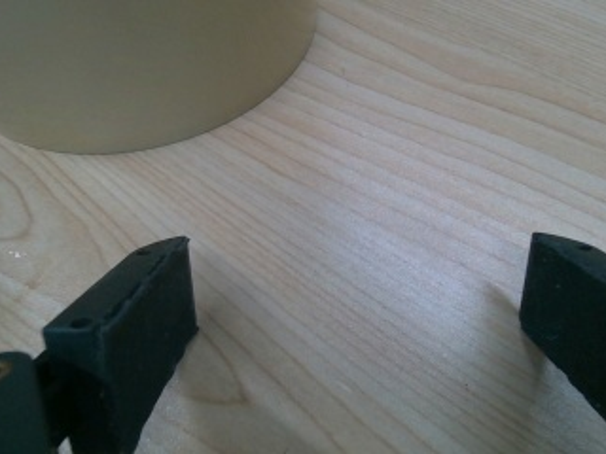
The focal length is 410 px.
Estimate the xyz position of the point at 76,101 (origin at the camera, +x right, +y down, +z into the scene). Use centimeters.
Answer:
(-5.8, -3.2, 10.8)

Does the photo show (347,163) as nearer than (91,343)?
No

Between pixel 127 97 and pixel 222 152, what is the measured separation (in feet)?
0.099

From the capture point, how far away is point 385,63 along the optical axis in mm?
145

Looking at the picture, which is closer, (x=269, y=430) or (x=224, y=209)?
(x=269, y=430)

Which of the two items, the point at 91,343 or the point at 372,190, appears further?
the point at 372,190

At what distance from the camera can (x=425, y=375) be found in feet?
0.311

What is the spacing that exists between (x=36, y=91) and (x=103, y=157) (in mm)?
28

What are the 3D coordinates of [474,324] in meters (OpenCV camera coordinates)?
(0.042, 0.024, 0.100)

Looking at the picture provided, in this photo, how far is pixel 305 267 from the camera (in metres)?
0.109

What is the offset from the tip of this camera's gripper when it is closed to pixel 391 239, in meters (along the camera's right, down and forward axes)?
(0.010, -0.003, 0.000)

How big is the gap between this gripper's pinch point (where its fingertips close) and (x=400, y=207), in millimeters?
19

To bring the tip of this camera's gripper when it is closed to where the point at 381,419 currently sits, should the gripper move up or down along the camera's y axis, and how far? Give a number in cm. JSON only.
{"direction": "down", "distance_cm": 3.6}

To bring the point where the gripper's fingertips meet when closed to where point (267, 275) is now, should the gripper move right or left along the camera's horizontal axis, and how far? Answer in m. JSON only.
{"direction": "left", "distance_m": 0.023}

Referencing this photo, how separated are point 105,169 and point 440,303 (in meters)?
0.105

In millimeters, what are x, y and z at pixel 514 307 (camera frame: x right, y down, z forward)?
(53, 20, 101)

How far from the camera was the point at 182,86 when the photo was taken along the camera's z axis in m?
0.114

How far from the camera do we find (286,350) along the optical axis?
99 millimetres

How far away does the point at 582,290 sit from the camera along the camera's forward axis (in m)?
0.068

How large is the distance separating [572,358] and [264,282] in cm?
6.9

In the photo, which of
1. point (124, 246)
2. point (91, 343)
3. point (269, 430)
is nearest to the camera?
point (91, 343)

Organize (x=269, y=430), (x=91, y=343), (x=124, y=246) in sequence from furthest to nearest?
1. (x=124, y=246)
2. (x=269, y=430)
3. (x=91, y=343)

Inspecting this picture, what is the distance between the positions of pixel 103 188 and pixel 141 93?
0.032 m

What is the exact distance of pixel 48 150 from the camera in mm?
131

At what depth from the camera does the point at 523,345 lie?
97 mm

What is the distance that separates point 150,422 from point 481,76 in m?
0.144

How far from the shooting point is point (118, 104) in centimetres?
11.2
